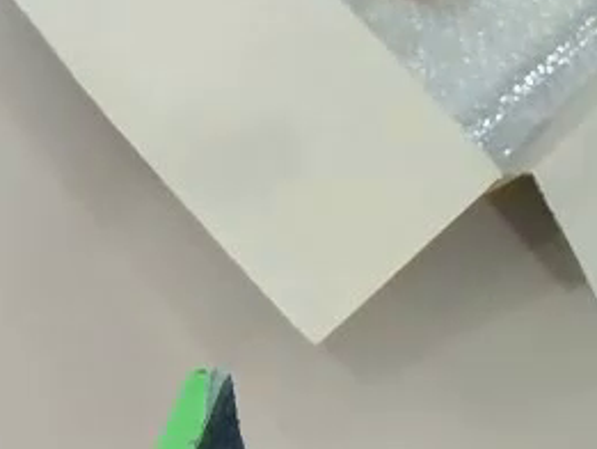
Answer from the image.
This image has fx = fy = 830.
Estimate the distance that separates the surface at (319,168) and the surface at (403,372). 0.141 m
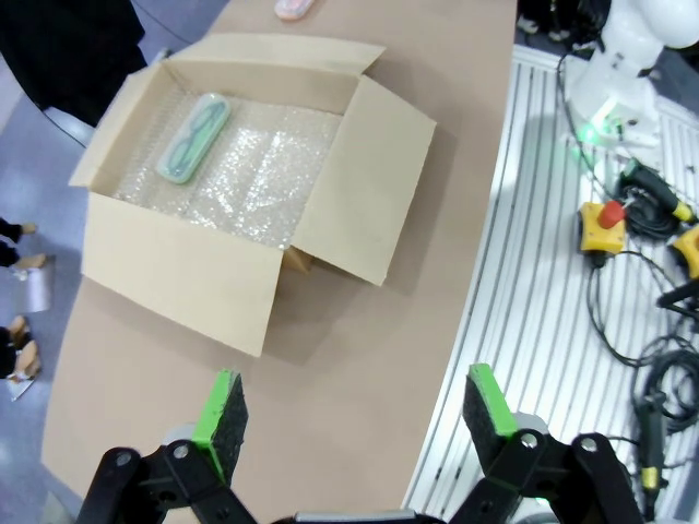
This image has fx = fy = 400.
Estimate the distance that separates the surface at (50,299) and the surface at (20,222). 0.696 m
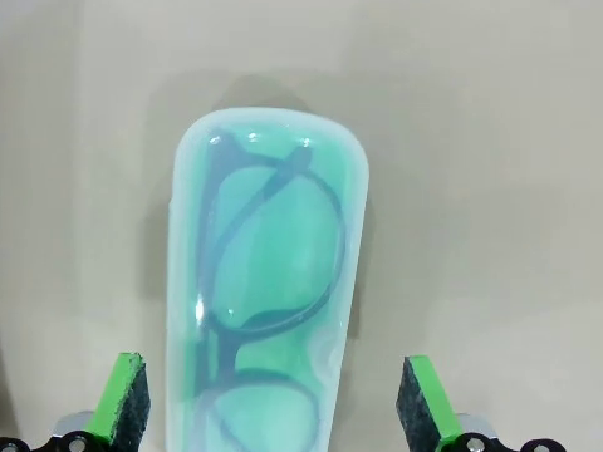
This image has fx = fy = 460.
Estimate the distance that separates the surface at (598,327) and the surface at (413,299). 0.102 m
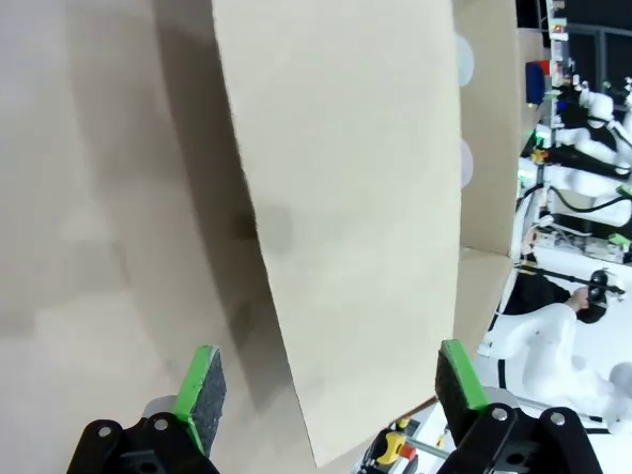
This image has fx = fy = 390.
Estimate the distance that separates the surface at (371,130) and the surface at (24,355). 0.188 m
